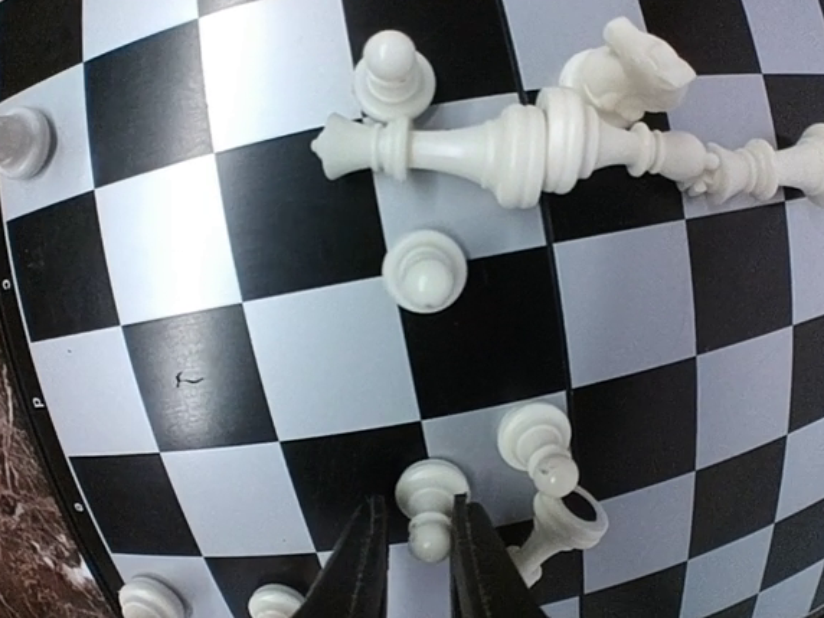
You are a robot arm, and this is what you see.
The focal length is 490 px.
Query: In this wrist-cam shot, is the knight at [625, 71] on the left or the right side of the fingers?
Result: Right
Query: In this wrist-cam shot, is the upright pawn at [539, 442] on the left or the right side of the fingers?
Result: Right
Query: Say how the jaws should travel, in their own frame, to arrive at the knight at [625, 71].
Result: 3.4 centimeters to the right; 8.6 centimeters up; 1.7 centimeters forward
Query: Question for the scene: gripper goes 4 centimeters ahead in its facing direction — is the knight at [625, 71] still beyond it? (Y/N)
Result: N
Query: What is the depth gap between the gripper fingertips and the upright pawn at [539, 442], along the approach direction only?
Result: 0.7 centimeters
